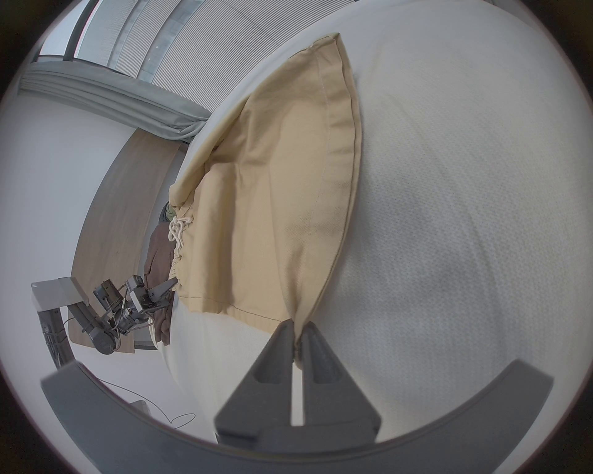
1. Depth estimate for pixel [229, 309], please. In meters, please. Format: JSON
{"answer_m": 0.145}
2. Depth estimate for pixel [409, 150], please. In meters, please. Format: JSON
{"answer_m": 0.075}
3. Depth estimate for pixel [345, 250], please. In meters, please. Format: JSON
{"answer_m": 0.090}
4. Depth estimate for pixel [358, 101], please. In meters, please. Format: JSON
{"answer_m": 0.102}
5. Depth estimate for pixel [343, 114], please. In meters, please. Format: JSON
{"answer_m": 0.101}
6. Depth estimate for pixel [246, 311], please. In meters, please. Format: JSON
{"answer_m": 0.130}
